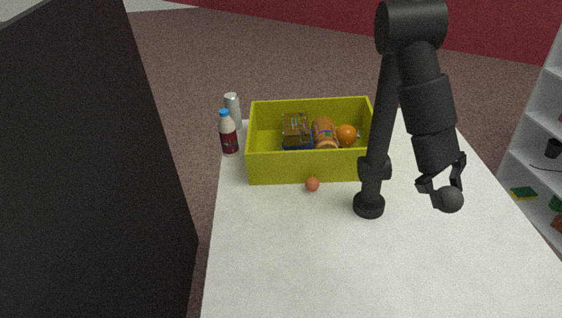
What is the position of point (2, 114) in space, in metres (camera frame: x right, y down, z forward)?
(-0.455, -0.072, 0.574)

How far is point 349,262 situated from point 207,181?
57.34 inches

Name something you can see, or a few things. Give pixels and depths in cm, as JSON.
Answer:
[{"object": "box", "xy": [295, 129], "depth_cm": 110.5}, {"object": "jar", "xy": [324, 133], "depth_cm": 103.6}, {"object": "bottle", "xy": [227, 134], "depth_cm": 111.7}, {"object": "ball", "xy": [451, 199], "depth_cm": 48.1}]

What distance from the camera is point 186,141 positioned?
250.1 cm

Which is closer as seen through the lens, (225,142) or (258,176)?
(258,176)

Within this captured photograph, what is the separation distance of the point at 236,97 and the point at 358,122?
0.442 metres

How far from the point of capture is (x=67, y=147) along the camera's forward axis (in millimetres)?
746

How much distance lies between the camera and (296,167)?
1018 mm

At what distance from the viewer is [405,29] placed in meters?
0.415

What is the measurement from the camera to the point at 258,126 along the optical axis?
50.25 inches

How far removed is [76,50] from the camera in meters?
0.806

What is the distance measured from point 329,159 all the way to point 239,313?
47.0cm

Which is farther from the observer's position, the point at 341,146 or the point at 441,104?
the point at 341,146

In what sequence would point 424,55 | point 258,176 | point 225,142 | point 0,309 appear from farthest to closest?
point 225,142 > point 258,176 > point 0,309 > point 424,55

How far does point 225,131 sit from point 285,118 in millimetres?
210

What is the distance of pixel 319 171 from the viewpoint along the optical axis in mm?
1026

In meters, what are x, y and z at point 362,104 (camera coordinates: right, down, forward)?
(0.281, -0.189, 1.217)

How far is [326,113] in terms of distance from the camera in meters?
1.241
